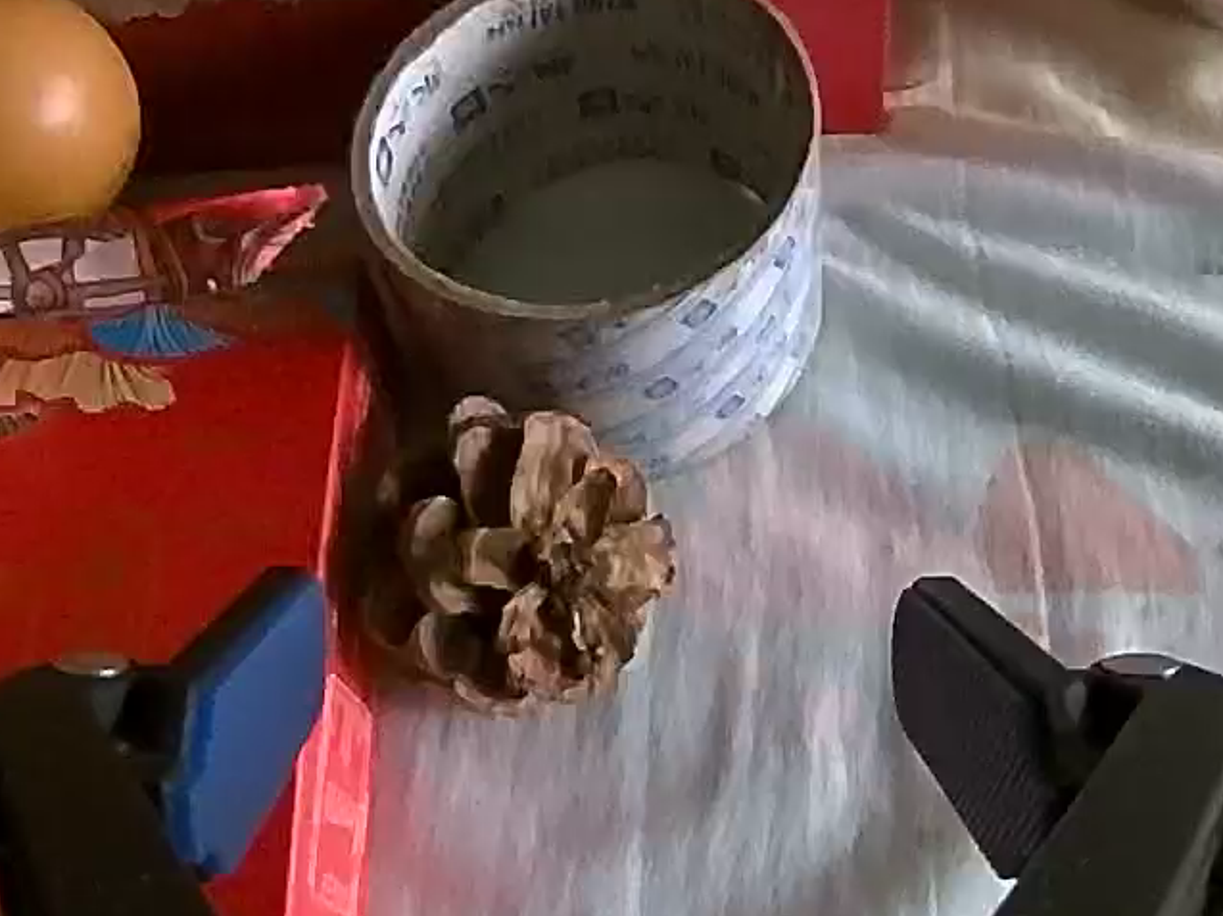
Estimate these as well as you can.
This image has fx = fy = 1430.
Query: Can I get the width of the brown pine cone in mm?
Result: About 47 millimetres, judging by the image.
